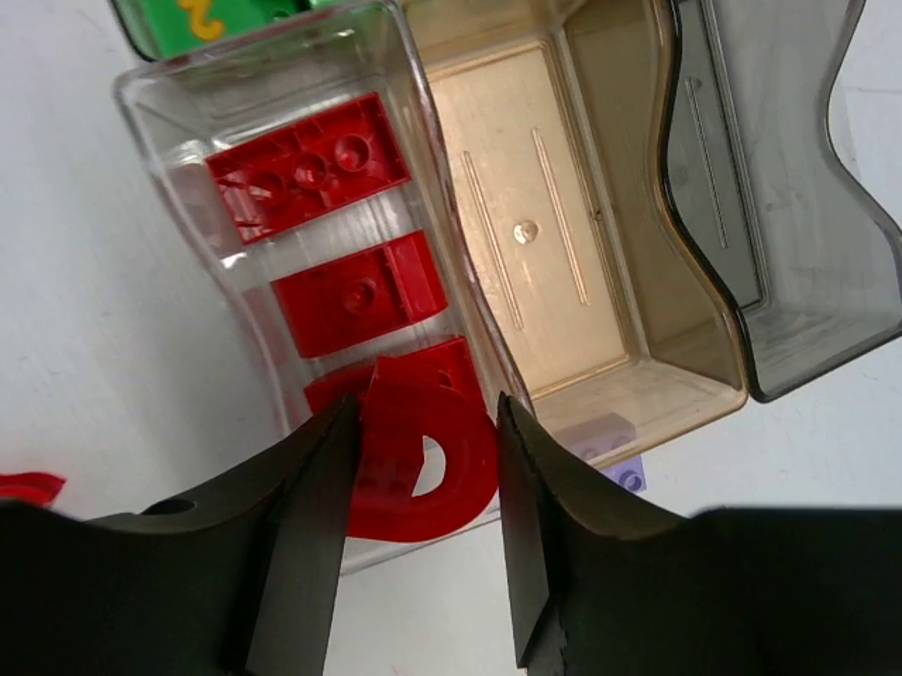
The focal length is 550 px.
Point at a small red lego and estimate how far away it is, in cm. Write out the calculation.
Location: (299, 172)
Edges: (225, 202), (394, 134)
Apparent size = √((394 − 225)² + (202 − 134)²) = 182 px
True size ≈ 6.3 cm
Depth = focal length × true size ÷ apparent size = 550 × 6.3 ÷ 182 = 19.0 cm
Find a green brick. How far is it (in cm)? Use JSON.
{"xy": [183, 24], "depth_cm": 17.0}
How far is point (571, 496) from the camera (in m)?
0.081
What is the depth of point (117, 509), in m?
0.223
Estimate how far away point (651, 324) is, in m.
0.240
